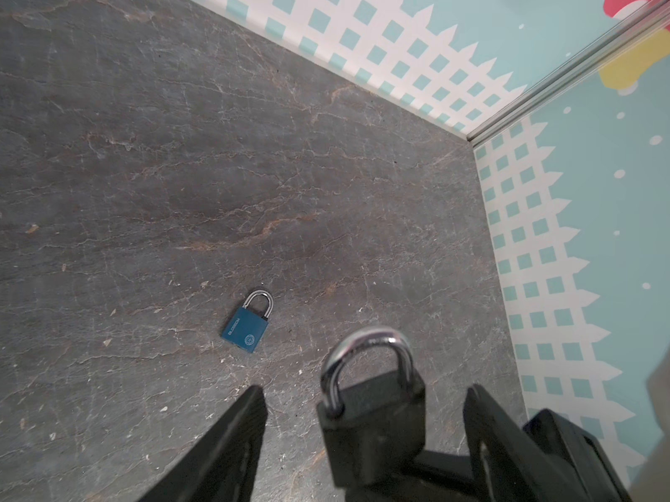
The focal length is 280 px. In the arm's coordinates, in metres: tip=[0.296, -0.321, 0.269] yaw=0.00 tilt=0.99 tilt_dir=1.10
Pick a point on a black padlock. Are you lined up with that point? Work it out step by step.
Black padlock: at (374, 417)
Going straight down, the gripper lands at: (360, 404)
Error right in the picture: about -0.008 m, after correcting for the viewing angle (in raw pixels, the point is right of the landing spot)
Error up in the picture: about 0.000 m
Picture right, in the arm's axes = (cos(yaw), sin(yaw)) = (cos(0.00), sin(0.00)) = (1.000, 0.000)
Picture up, in the arm's axes = (-sin(yaw), cos(yaw)) = (0.000, 1.000)
Move = error right * picture right + error up * picture up = -0.008 * (1.000, 0.000) + 0.000 * (0.000, 1.000) = (-0.008, 0.000) m
Target = tip + move = (0.296, -0.321) + (-0.008, 0.000) = (0.288, -0.321) m
Length of the move = sqrt((-0.008)^2 + 0.000^2) = 0.008 m
Lined up (within 0.02 m)? 0.008 < 0.02, so yes
